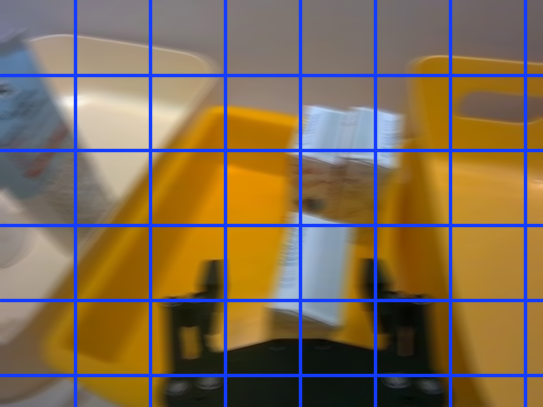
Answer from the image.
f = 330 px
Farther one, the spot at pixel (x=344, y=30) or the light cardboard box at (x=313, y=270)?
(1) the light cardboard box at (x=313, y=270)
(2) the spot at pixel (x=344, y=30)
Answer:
(2)
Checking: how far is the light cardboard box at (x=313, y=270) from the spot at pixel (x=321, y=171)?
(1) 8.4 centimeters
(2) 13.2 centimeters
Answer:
(1)
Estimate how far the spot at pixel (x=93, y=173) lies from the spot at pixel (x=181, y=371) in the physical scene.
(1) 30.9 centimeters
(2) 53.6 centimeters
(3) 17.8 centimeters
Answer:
(3)
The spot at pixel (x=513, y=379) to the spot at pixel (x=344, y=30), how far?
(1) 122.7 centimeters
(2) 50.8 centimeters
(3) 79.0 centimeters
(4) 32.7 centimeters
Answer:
(4)
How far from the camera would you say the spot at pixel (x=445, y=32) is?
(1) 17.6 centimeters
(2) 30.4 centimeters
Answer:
(2)
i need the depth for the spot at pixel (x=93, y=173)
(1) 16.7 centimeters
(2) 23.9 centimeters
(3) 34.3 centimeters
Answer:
(2)
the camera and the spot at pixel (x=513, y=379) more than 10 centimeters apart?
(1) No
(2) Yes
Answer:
(2)
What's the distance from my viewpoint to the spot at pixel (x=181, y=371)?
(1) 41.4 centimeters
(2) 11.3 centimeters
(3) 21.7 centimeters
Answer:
(2)
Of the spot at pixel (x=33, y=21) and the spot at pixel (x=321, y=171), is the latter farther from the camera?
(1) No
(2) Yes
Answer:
(1)
